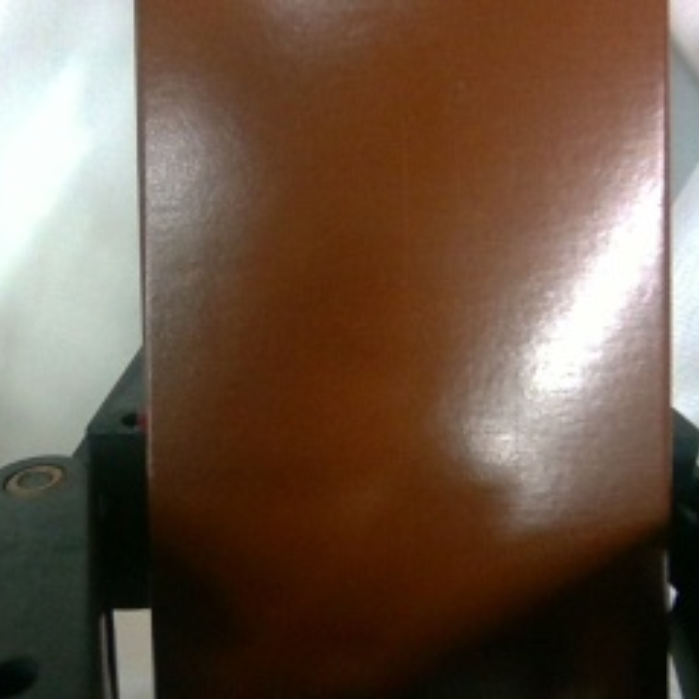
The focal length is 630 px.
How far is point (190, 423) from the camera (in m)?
0.070
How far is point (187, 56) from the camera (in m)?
0.068
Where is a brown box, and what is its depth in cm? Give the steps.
Pixel: (403, 350)
Edges: (147, 349), (668, 349)
Size in pixels = 668 - 147 = 521 px
Physical size: about 5.7 cm
Distance from the camera = focal length * physical size / size in pixels = 630 * 5.7 / 521 = 6.9 cm
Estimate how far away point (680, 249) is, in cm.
13.9
